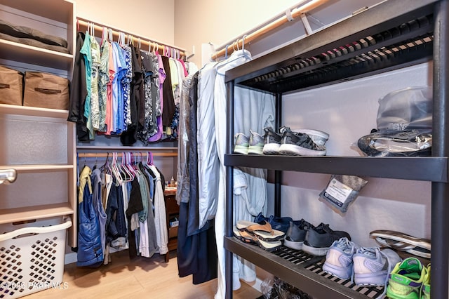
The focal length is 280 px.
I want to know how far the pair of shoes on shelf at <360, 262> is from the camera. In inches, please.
That's 38 in.
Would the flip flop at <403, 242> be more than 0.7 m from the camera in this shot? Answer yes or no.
Yes.
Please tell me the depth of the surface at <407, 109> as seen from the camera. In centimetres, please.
It's roughly 91 cm from the lens.
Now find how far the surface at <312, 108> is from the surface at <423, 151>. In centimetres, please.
Roughly 74 cm in a straight line.
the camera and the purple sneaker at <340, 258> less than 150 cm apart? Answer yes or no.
Yes.
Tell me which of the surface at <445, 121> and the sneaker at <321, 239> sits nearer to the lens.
The nearer one is the surface at <445, 121>.
